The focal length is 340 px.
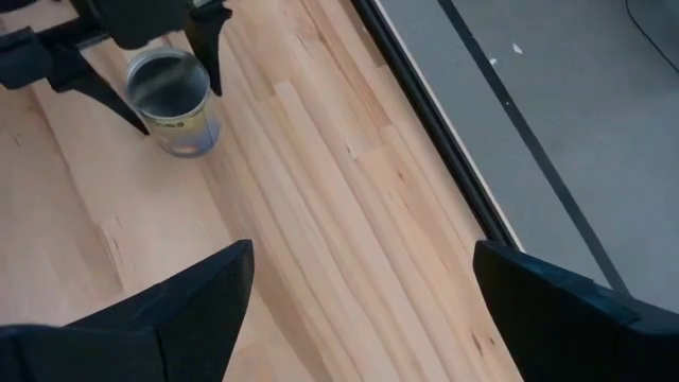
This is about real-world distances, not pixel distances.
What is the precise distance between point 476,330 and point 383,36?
39.0cm

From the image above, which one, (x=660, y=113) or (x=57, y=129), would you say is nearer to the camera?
(x=57, y=129)

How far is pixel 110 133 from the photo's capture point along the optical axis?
14.17 inches

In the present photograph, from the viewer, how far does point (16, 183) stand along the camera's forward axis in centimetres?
32.9

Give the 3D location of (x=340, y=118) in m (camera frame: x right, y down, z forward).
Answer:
(0.004, -0.094, 0.428)

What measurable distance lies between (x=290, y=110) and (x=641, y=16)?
2.67m

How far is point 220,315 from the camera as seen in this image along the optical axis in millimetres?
81

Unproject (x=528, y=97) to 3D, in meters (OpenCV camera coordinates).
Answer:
(0.950, -0.477, 1.688)

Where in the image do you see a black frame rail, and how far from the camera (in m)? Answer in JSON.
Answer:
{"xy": [425, 117], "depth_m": 0.447}

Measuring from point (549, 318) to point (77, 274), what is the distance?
38.6 cm

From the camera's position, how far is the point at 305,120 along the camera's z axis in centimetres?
41.6

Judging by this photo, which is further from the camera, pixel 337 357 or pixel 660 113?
pixel 660 113

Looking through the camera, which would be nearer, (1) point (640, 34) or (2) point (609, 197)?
(2) point (609, 197)

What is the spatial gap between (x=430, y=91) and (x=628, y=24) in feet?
7.80

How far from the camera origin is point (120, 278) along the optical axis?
1.083 ft

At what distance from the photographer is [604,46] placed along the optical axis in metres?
1.92

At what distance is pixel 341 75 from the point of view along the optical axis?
0.44 metres

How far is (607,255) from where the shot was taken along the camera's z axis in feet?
5.22
